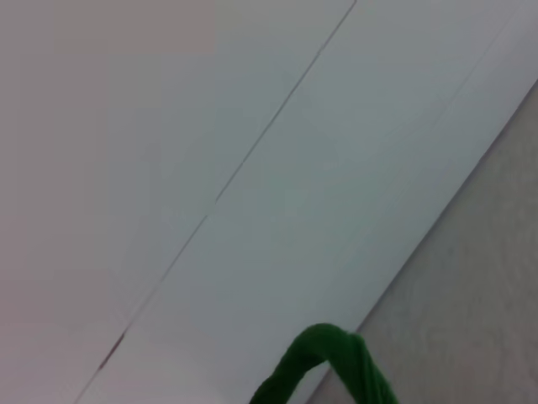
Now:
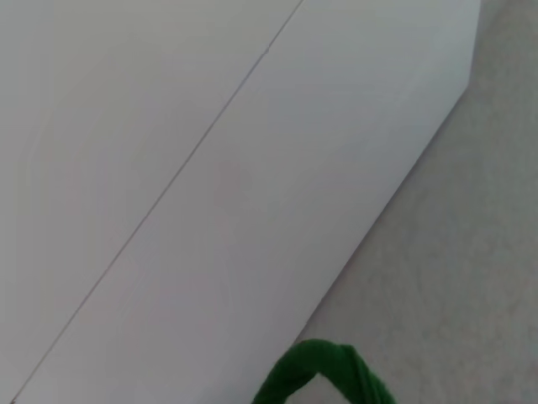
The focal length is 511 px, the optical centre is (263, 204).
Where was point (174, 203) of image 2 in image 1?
[262, 159]
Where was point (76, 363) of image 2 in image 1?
[176, 302]
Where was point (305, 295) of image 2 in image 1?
[383, 262]
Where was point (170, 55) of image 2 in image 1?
[261, 16]
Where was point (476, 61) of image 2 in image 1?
out of view
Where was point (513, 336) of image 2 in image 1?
out of view
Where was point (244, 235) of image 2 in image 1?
[324, 195]
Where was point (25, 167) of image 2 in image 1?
[140, 118]
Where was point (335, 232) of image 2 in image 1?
[415, 200]
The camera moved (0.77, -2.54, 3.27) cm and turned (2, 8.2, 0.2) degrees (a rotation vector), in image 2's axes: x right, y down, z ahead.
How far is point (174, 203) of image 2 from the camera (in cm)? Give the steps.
Same point in image 1: (262, 159)
Lens distortion: small
Corrected for the turn = (262, 159) rotated by (-2, -8.2, -0.2) degrees = (188, 177)
Shift in y = 177 - 203 = -26 px
Pixels from centre = 177 - 204 = -27 px
Depth = (focal length · move down - pixels from centre · move ahead) / shift = (511 · (-2.54) - (-27) · 3.27) / (-26) = (-1297.94 - (-88.29)) / (-26) = -1209.65 / (-26) = 46.5 cm
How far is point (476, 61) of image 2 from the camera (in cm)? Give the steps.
Same point in image 1: out of view, so can't triangulate
Estimated depth ≈ 110.5 cm
